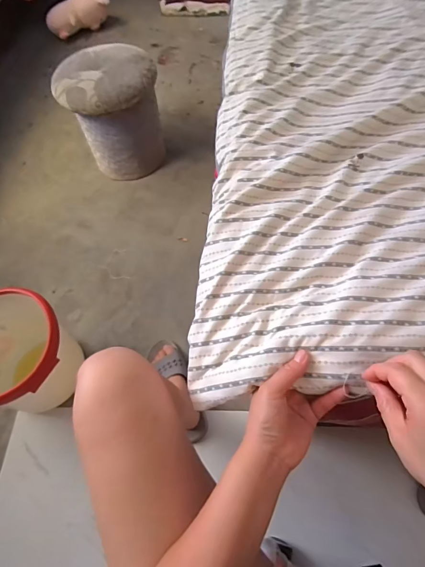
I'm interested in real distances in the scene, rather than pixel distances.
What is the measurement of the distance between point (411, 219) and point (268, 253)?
0.19m

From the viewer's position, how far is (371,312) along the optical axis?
0.38 meters

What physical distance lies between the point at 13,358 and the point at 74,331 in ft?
0.53

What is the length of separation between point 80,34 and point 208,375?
2.08 m

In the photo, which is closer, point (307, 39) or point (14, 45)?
point (307, 39)

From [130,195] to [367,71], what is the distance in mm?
820

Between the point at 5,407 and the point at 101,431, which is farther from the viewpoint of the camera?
the point at 5,407

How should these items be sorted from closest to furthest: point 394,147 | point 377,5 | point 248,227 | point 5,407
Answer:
point 248,227 → point 394,147 → point 377,5 → point 5,407

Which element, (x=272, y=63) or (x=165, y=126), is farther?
(x=165, y=126)

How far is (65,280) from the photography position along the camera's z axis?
1073 millimetres

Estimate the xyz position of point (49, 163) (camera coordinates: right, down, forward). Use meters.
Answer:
(-0.637, -0.471, 1.344)

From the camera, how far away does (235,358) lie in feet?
1.28

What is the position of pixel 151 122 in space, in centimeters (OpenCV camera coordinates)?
(-20.1, -53.0, 113.1)

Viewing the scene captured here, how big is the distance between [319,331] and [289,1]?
2.632 ft

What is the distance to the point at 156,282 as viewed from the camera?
1.10 meters

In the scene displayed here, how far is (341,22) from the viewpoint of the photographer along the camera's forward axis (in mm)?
744

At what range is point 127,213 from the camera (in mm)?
1178

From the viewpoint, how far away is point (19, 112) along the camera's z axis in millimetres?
1490

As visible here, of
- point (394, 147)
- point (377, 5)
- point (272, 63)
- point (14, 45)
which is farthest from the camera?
point (14, 45)

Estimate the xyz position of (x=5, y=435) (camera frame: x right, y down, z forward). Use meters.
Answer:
(-0.520, 0.381, 0.861)

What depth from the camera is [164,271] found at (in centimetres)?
113.8

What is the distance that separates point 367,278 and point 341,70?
0.47m

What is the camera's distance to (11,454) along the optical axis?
2.717ft
